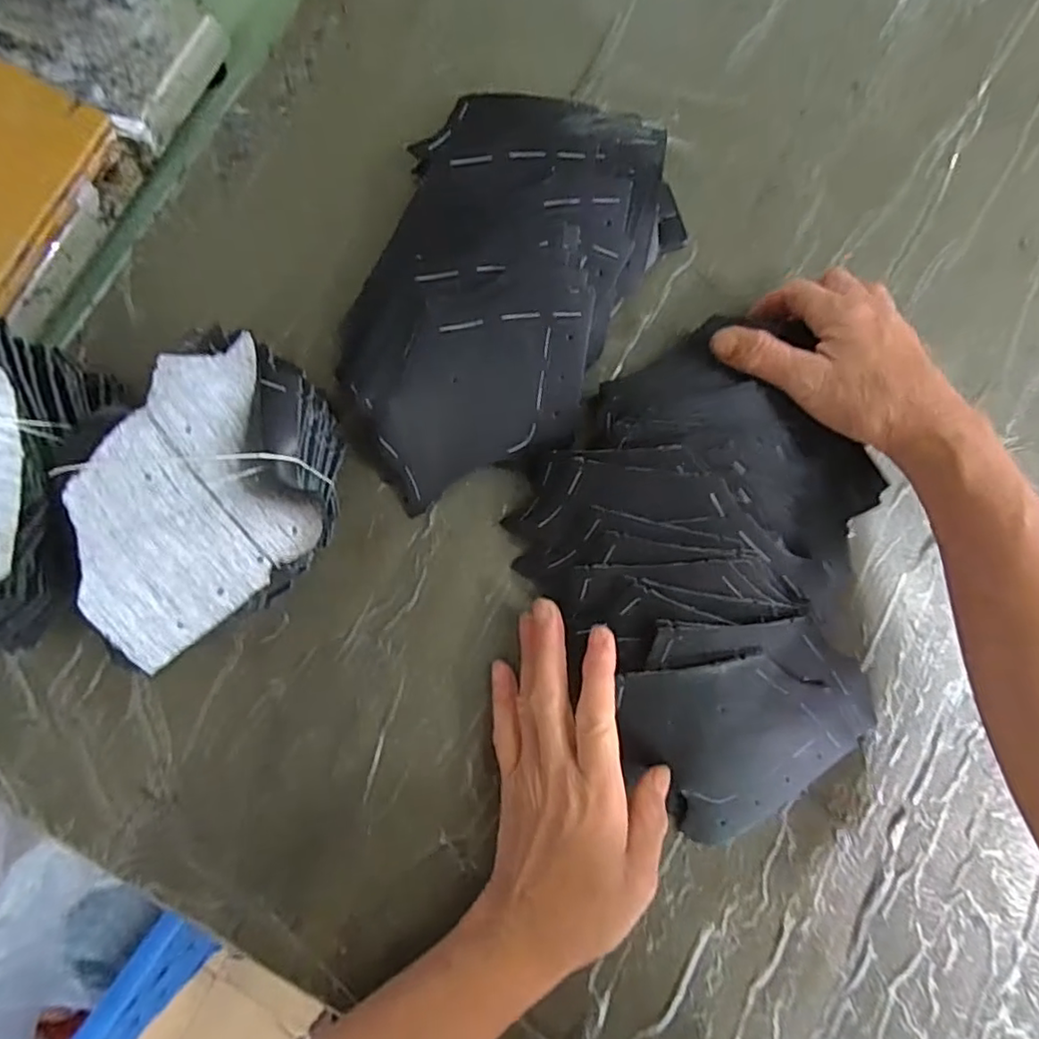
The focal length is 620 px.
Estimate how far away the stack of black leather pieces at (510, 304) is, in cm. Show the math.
Edges: (645, 121), (408, 513)
Real size ~ 26.2 cm
Apparent size = sqrt((645 - 408)**2 + (513 - 121)**2) = 458 px
Distance from the camera = focal length * real size / apparent size = 620 * 26.2 / 458 = 35.5 cm
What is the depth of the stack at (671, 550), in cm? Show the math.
Edges: (601, 387), (840, 762)
Real size ~ 24.0 cm
Apparent size = sqrt((840 - 601)**2 + (762 - 387)**2) = 445 px
Distance from the camera = focal length * real size / apparent size = 620 * 24.0 / 445 = 33.4 cm
